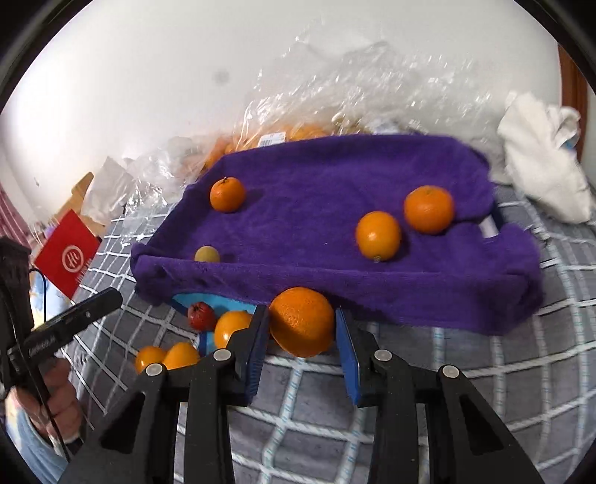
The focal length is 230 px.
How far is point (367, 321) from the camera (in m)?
0.139
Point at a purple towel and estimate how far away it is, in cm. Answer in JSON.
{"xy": [290, 236], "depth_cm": 20.5}
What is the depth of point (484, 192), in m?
0.145
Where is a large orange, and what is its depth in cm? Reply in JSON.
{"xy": [303, 318], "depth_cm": 11.3}
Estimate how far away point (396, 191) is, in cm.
20.9
